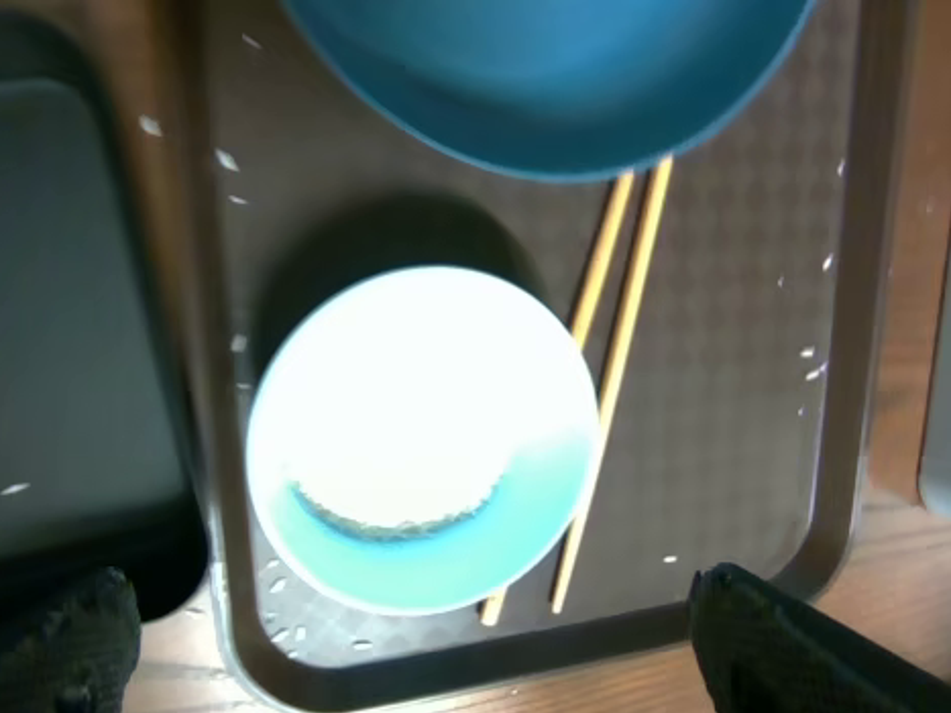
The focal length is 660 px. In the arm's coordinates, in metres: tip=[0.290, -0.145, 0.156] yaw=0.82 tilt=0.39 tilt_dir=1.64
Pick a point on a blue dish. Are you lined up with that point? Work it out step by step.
Blue dish: pixel (556, 90)
Going straight down, the gripper lands at: (297, 396)
Error right in the picture ≈ 0.099 m
Error up in the picture ≈ 0.110 m
Picture right, in the arm's axes = (cos(yaw), sin(yaw)) = (cos(0.82), sin(0.82)) = (0.682, 0.731)
Picture up, in the arm's axes = (-sin(yaw), cos(yaw)) = (-0.731, 0.682)
Move = error right × picture right + error up × picture up = 0.099 × (0.682, 0.731) + 0.110 × (-0.731, 0.682) = (-0.013, 0.147) m
New position = tip + move = (0.290, -0.145) + (-0.013, 0.147) = (0.277, 0.002) m
Length of the move = √((-0.013)² + 0.147²) = 0.148 m
Lined up (within 0.02 m)? 0.148 ≥ 0.02, so no
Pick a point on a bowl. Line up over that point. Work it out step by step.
Bowl: pixel (426, 404)
Going straight down, the gripper lands at: (297, 396)
Error right in the picture ≈ 0.049 m
Error up in the picture ≈ -0.007 m
Picture right, in the arm's axes = (cos(yaw), sin(yaw)) = (cos(0.82), sin(0.82)) = (0.682, 0.731)
Picture up, in the arm's axes = (-sin(yaw), cos(yaw)) = (-0.731, 0.682)
Move = error right × picture right + error up × picture up = 0.049 × (0.682, 0.731) + (-0.007) × (-0.731, 0.682) = (0.039, 0.031) m
New position = tip + move = (0.290, -0.145) + (0.039, 0.031) = (0.329, -0.114) m
Length of the move = √(0.039² + 0.031²) = 0.050 m
Lined up before the move (within 0.02 m)? 0.050 ≥ 0.02, so no
